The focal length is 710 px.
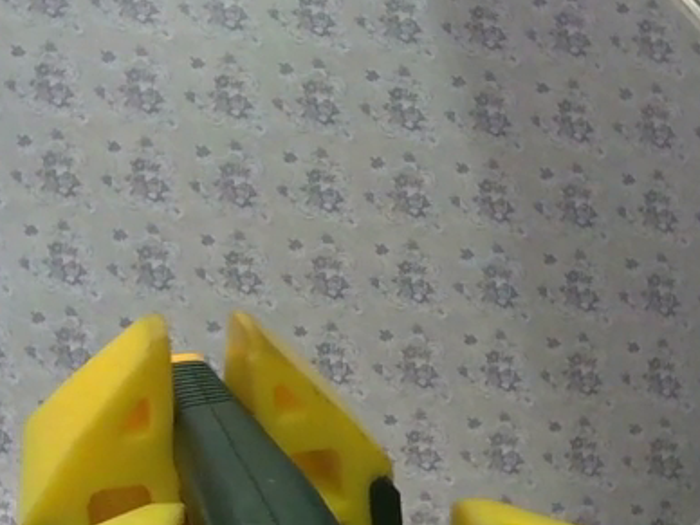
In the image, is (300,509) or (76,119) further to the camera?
(76,119)

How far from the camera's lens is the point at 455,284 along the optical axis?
72.5cm

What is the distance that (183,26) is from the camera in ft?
2.261

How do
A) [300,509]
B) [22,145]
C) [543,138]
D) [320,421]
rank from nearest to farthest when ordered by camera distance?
[300,509]
[320,421]
[22,145]
[543,138]

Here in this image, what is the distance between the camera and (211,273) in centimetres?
70.0

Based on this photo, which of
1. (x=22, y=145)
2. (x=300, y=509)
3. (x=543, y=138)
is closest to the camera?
(x=300, y=509)

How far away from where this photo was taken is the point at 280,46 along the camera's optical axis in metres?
0.699

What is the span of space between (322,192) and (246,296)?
0.425ft

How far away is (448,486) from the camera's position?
731 millimetres

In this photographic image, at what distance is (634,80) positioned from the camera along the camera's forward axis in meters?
0.735

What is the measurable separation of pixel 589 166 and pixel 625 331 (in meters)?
0.175

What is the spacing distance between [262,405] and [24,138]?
0.652m

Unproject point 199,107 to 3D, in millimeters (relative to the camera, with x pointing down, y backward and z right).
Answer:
(-153, -693, -149)

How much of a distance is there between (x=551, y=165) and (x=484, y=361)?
0.699ft

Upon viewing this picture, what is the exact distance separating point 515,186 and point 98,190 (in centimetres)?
41.9

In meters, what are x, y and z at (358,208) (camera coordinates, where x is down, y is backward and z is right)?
(-0.054, -0.713, 0.008)

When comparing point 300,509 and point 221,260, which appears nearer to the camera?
point 300,509

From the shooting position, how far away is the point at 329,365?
2.347 feet

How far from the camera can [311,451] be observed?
12.2 centimetres

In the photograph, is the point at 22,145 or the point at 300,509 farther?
the point at 22,145

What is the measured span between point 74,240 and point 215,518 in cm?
65.9

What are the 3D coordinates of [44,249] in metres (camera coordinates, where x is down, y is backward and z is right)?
(-0.012, -0.683, -0.302)

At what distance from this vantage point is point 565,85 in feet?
2.391
